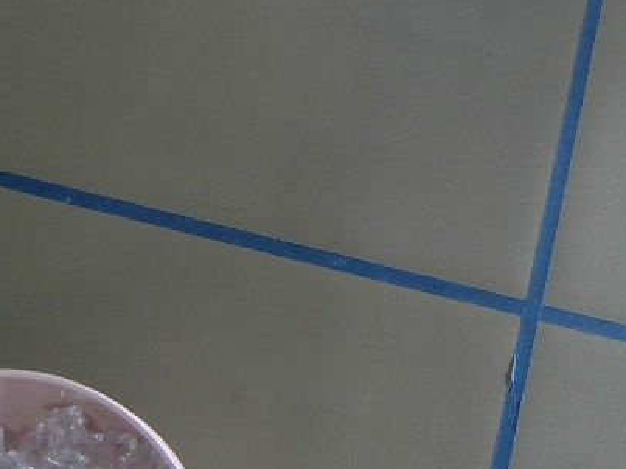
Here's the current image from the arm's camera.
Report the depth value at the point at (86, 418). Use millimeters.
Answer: 385
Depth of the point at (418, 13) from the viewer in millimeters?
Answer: 464
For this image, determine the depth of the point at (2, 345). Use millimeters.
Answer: 440
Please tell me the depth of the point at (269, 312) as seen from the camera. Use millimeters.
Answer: 435
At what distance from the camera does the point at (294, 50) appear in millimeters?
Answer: 463
